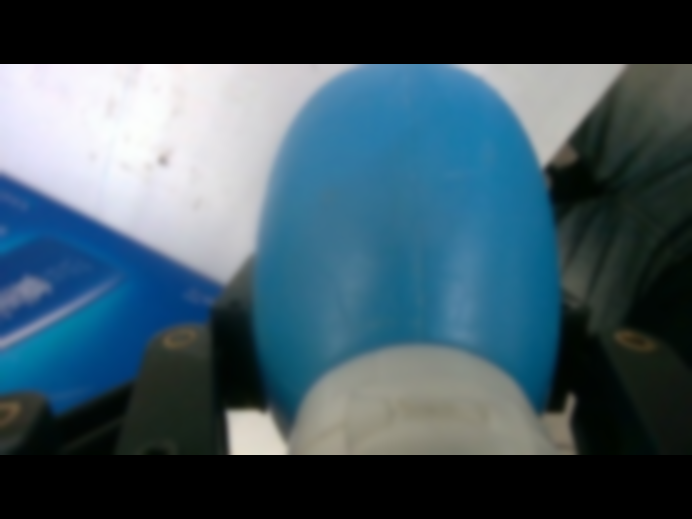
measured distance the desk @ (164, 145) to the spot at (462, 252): 11.0 inches
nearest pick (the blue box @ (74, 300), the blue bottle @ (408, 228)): the blue bottle
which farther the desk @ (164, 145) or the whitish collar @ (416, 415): the desk
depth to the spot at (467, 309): 2.5 inches
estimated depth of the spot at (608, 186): 17.1 inches
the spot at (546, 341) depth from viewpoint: 2.7 inches
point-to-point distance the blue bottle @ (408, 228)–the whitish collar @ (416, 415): 1.3 inches
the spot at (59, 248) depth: 10.2 inches
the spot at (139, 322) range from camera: 9.7 inches
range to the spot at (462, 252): 2.5 inches
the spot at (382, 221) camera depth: 2.6 inches
